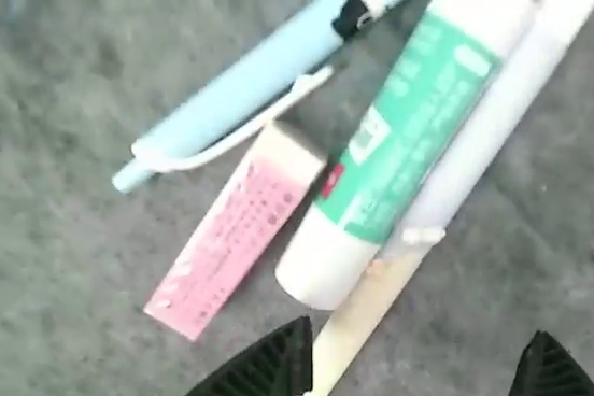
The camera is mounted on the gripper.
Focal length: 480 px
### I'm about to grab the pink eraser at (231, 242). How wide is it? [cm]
1.6

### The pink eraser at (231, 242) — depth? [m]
0.121

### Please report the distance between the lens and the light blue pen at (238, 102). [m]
0.118

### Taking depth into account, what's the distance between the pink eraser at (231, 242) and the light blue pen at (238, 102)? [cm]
3.4

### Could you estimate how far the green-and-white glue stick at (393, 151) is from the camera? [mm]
110

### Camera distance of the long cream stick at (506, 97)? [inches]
4.4

